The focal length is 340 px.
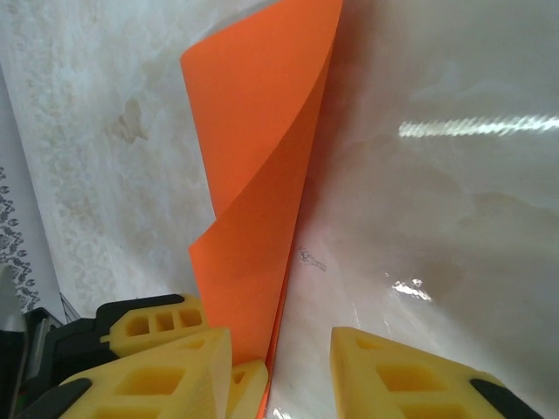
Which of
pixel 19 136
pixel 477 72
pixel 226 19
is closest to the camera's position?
pixel 477 72

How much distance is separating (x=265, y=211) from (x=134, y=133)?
0.150 m

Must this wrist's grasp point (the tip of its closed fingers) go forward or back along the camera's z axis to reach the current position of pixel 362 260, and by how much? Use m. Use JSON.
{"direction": "forward", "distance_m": 0.018}

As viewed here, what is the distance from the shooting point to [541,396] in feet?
0.268

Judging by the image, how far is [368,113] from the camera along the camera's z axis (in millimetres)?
98

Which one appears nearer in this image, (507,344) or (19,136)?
(507,344)

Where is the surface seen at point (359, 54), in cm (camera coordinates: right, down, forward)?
(2.2, -4.5, 9.6)

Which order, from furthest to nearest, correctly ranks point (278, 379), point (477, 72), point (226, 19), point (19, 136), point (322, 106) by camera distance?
1. point (19, 136)
2. point (278, 379)
3. point (226, 19)
4. point (322, 106)
5. point (477, 72)

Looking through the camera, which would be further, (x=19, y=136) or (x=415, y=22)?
(x=19, y=136)

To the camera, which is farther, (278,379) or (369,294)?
(278,379)

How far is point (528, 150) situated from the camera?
73 mm

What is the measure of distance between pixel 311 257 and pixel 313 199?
2.2cm

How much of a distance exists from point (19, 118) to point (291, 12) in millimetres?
612

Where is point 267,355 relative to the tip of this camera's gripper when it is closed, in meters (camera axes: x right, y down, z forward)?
(-0.006, 0.031, 0.066)

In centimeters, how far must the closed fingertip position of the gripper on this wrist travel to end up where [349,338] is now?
2.1

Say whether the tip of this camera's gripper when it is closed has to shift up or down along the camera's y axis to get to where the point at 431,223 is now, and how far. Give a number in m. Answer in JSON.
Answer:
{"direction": "up", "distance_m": 0.033}

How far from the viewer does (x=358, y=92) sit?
9.9 centimetres

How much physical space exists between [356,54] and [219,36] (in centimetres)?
6.3

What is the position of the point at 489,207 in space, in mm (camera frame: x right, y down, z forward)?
(50, -1, 81)

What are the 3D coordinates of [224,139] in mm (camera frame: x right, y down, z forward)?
(-24, -31, 145)

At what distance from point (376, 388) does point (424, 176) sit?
0.055 metres

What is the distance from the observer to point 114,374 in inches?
2.58

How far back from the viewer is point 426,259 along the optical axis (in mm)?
95

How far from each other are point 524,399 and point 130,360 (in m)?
0.094

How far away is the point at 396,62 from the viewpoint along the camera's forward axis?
0.089 meters

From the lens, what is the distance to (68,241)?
0.472 m

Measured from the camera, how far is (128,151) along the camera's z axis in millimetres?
238
